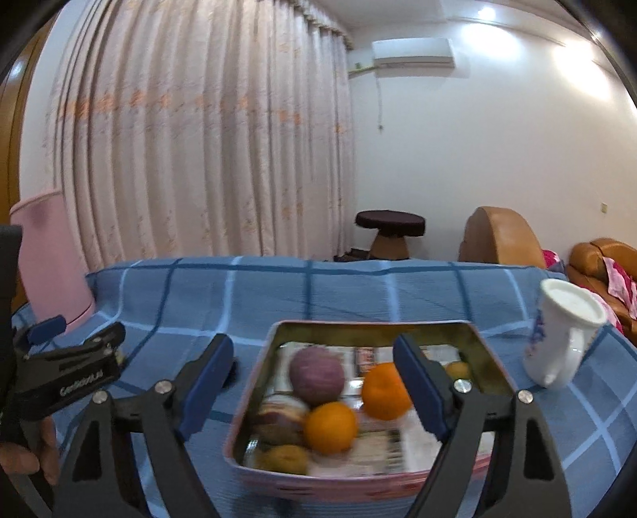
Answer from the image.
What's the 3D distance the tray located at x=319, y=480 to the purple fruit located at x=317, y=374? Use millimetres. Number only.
82
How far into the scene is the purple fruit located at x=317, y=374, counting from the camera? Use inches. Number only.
6.5
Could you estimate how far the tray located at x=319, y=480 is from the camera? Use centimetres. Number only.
8.9
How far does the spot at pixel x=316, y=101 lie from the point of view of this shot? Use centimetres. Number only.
166.3
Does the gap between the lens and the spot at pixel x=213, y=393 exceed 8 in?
No.
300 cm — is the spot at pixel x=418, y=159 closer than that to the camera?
Yes.
